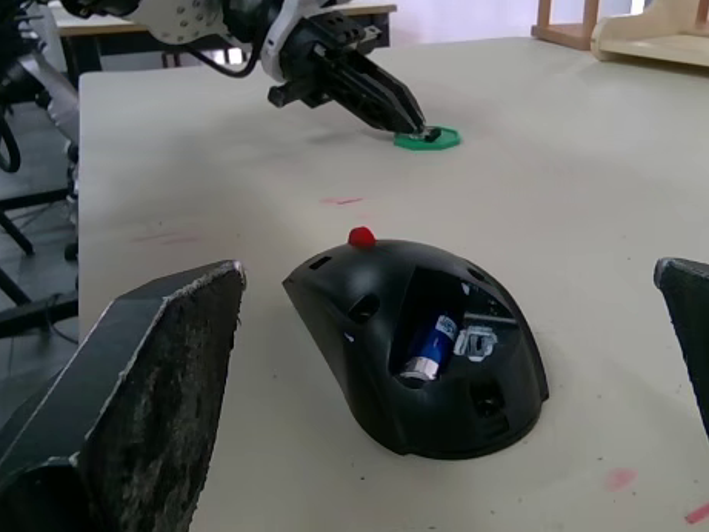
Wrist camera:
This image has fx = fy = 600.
From the camera's viewpoint, the farther of the battery at (434,343) and the spot at pixel (220,22) is the spot at pixel (220,22).
From the camera's viewpoint, the farther of the spot at pixel (631,488) and the spot at pixel (702,408) is the spot at pixel (631,488).
From the camera's viewpoint, the farther of the spot at pixel (537,283) and the spot at pixel (322,205) is the spot at pixel (322,205).
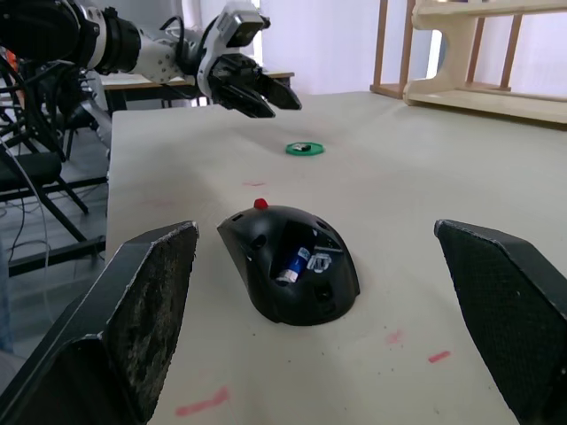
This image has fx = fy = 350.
From the camera's viewpoint, the farther of the blue battery at (291,266) and the spot at pixel (120,407) is the blue battery at (291,266).
From the camera's viewpoint, the farther of the spot at pixel (508,371) and the spot at pixel (132,199) is the spot at pixel (132,199).
From the camera's viewpoint, the farther of the spot at pixel (131,172) and the spot at pixel (427,352) is the spot at pixel (131,172).
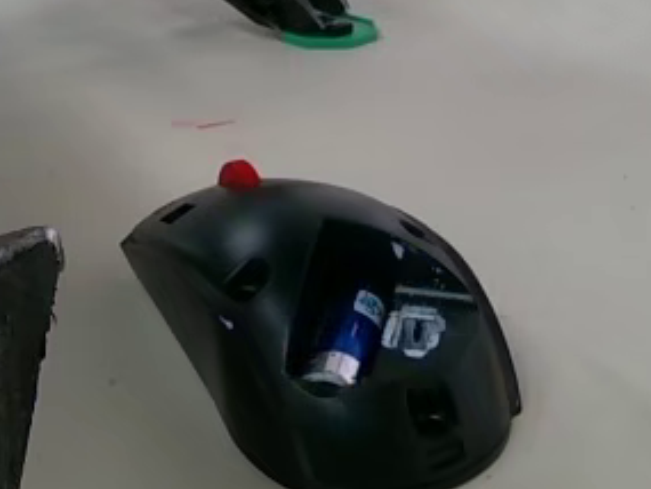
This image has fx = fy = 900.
From the camera's viewpoint, the farther of the spot at pixel (181,42) and the battery at (343,339) is the spot at pixel (181,42).
From the camera's viewpoint, the farther of the spot at pixel (496,426) and the spot at pixel (268,3) is the spot at pixel (268,3).
From the camera's viewpoint, the farther of the spot at pixel (115,423) and the spot at pixel (298,156) is the spot at pixel (298,156).
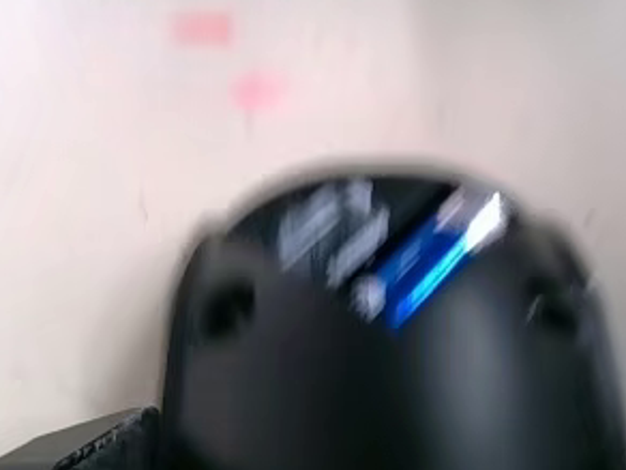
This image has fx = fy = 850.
From the camera's viewpoint, the farther of the spot at pixel (311,121) and the spot at pixel (138,426) is the spot at pixel (311,121).
From the camera's viewpoint, the farther of the spot at pixel (367,67) and the blue battery at (425,262) is the spot at pixel (367,67).
